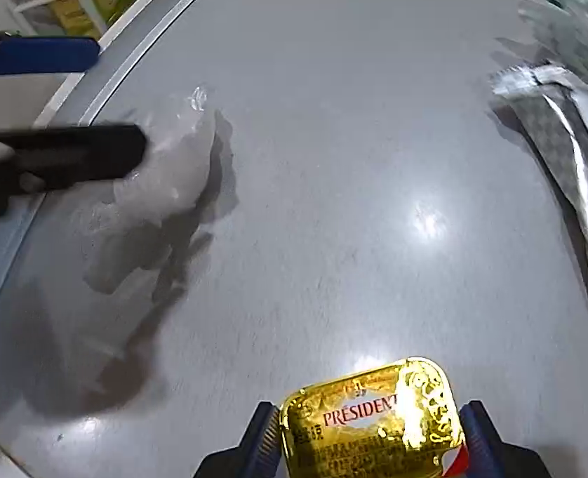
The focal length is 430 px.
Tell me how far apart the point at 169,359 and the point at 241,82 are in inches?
5.25

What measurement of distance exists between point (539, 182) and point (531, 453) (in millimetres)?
107

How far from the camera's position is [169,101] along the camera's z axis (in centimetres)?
21.3

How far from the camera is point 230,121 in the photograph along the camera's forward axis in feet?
0.635

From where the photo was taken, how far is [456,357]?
0.125 m

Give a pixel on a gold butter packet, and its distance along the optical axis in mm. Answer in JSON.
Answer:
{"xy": [372, 432], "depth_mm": 102}

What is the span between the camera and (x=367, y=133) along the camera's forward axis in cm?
17.2

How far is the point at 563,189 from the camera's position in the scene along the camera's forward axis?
13.3 centimetres

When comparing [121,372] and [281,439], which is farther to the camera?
[121,372]

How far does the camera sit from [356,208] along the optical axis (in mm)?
157

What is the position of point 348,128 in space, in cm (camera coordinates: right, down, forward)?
(2.1, -4.6, 17.5)

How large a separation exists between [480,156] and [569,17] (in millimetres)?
73

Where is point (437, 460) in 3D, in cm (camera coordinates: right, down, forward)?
(3.6, 5.6, 9.5)

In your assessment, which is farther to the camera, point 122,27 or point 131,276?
point 122,27

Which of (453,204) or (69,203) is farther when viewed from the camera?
(69,203)

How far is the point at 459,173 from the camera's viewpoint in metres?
0.154

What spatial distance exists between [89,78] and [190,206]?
0.130 m

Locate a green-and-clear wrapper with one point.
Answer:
[586,25]

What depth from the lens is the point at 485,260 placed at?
5.38 inches
